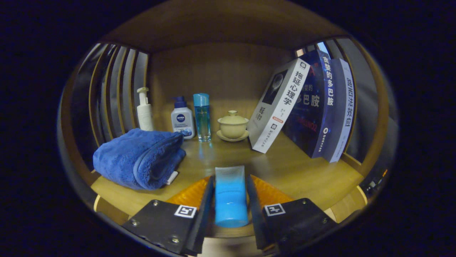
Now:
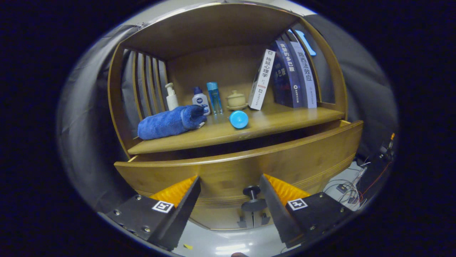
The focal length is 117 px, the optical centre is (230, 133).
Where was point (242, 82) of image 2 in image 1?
[244, 97]
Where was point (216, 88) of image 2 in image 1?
[207, 104]
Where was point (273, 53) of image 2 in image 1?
[307, 66]
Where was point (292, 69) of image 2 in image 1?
[330, 102]
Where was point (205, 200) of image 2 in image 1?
out of view
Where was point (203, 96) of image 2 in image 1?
[187, 112]
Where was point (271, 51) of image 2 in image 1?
[305, 64]
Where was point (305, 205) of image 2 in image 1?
on the gripper
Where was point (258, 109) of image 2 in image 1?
[263, 152]
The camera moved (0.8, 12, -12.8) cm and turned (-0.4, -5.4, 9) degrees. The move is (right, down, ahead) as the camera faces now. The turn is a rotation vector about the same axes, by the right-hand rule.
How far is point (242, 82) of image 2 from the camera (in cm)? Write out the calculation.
In image 1: (244, 97)
Lens distortion: too large to triangulate
Depth ≈ 48.6 cm
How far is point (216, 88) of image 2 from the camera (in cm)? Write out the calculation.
In image 1: (207, 104)
Lens distortion: too large to triangulate
Depth ≈ 41.2 cm
